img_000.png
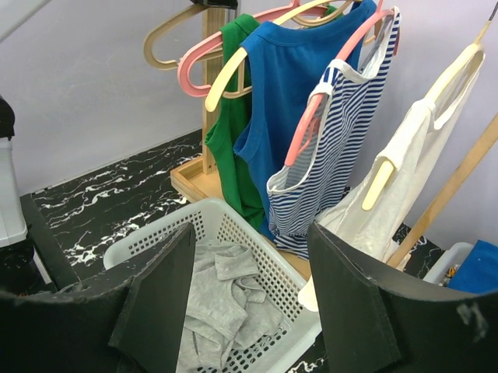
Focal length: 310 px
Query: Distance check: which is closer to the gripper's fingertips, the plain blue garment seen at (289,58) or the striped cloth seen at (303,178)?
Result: The striped cloth
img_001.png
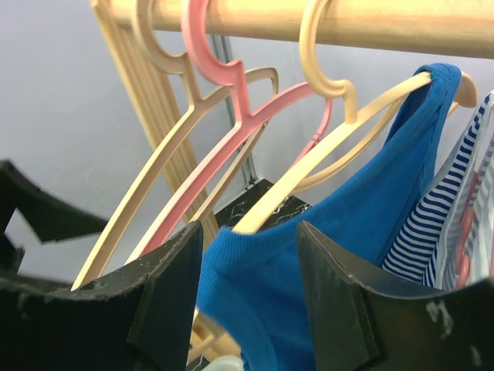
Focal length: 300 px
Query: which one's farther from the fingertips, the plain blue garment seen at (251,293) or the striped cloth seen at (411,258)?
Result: The striped cloth
